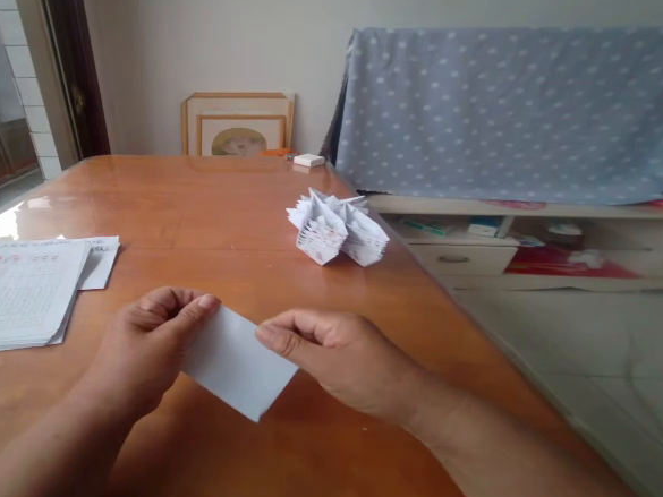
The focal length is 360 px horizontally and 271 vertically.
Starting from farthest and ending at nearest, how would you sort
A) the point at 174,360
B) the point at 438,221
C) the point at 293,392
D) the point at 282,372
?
the point at 438,221 > the point at 293,392 > the point at 282,372 > the point at 174,360

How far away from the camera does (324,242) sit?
0.550m

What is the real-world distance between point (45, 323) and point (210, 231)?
340 mm

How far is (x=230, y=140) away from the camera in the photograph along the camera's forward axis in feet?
4.951

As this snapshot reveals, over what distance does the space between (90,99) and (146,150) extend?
1.239 feet

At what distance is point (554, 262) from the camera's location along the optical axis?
2089 millimetres

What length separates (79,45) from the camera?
91.8cm

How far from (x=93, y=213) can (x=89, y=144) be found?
2.692 feet

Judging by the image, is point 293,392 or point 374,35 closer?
point 293,392

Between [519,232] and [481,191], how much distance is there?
0.376m

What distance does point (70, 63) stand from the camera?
3.073ft

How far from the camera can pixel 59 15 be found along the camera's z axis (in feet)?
2.706

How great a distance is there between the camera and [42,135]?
113.1 cm

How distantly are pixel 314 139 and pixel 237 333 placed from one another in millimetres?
1446

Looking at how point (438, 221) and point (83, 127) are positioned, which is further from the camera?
point (438, 221)

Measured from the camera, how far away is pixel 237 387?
0.306 metres

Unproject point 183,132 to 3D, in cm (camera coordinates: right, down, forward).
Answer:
(-63.4, -67.9, 142.0)

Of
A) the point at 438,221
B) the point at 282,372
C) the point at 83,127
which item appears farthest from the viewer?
the point at 438,221

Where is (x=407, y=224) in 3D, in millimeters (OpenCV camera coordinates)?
(302, -148, 1748)

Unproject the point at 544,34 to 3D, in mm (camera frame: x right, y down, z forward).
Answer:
(662, -930, 1319)

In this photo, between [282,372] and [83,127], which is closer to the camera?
[282,372]

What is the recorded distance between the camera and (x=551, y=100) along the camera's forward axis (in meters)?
1.534

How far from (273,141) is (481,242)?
1046 mm
